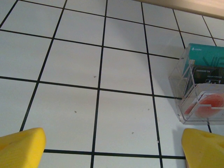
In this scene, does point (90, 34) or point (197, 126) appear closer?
point (197, 126)

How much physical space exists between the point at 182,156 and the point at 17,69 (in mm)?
297

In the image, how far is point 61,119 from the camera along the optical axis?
202mm

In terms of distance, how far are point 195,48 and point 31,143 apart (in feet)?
0.852

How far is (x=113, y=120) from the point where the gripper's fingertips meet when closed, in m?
0.125

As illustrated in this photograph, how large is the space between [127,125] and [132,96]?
0.051 m

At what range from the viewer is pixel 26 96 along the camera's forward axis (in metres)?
0.209

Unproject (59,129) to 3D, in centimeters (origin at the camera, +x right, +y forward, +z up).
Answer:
(-7.4, 19.5, -6.4)

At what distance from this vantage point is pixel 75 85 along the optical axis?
0.233 metres

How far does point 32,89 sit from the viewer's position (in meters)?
0.216

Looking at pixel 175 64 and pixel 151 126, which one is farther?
pixel 175 64

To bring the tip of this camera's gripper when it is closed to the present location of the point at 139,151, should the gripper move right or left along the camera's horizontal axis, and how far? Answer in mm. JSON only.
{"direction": "right", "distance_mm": 40}

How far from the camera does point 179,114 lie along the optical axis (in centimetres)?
24.2

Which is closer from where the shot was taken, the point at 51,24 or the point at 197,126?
the point at 197,126

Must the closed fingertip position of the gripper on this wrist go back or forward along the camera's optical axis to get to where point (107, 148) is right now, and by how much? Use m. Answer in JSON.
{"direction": "forward", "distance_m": 0.101}

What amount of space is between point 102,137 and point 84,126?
3.1 centimetres

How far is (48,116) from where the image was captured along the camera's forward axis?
20.1 centimetres

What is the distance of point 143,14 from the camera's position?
0.372 meters

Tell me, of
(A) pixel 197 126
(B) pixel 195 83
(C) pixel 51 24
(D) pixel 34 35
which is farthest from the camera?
(C) pixel 51 24

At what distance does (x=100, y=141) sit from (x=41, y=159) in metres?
0.078

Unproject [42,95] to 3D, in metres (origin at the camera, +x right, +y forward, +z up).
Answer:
(-0.107, 0.214, -0.017)

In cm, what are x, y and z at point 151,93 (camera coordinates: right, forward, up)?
(7.3, 25.4, -1.6)

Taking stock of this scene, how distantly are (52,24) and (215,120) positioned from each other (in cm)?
37.0

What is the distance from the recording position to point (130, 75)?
0.265 m

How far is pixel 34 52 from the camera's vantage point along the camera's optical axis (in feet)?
0.819

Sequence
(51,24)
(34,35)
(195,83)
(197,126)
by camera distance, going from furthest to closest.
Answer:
(51,24) → (34,35) → (197,126) → (195,83)

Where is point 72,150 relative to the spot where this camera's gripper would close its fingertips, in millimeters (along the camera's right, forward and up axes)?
(-54, 92, -54)
